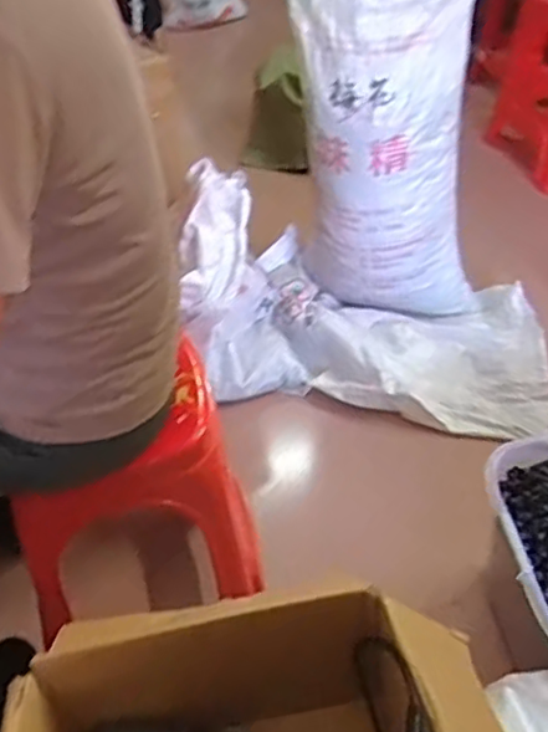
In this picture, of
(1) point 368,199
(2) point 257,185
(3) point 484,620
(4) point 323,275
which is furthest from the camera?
(2) point 257,185

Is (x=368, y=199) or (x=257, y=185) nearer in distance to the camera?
(x=368, y=199)

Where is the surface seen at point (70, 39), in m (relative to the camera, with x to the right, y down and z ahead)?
(-0.151, -0.242, 0.544)

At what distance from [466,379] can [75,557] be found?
2.780ft

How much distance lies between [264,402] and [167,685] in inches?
39.81

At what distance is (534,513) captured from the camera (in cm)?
102.3

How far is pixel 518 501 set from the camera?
105.5 centimetres

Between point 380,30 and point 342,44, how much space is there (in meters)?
0.07

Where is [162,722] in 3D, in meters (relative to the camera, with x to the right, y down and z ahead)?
(-0.090, 0.285, 0.618)

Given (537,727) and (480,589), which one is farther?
(480,589)

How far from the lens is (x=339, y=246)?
1.59 meters

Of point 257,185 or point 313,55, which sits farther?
point 257,185

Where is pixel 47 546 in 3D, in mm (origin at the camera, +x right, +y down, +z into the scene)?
(-278, 221, 933)

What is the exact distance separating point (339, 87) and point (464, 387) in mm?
637

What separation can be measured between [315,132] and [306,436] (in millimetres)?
639

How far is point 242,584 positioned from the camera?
1.05 meters

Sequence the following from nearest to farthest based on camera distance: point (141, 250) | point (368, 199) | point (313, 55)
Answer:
point (141, 250) < point (313, 55) < point (368, 199)

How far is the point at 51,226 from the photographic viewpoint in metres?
0.60

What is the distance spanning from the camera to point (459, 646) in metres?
0.60

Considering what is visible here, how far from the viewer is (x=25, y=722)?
0.53m

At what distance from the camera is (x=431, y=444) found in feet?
5.00

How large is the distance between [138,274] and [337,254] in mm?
952

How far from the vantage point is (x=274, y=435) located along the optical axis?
164.9cm
